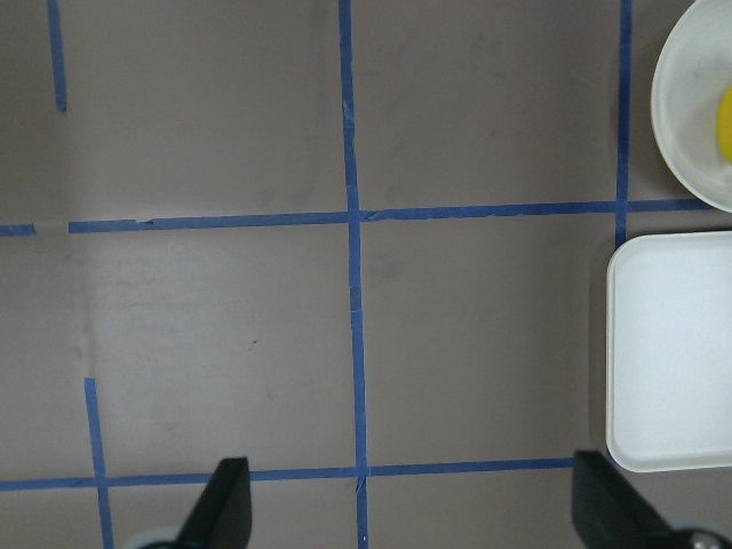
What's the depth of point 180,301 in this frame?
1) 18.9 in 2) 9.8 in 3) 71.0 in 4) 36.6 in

1

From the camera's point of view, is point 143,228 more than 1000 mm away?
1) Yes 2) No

2

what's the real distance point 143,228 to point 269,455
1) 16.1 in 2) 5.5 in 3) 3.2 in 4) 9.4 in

4

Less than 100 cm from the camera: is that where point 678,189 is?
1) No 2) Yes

2

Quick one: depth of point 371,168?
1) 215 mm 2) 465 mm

2

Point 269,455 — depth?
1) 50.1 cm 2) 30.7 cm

1

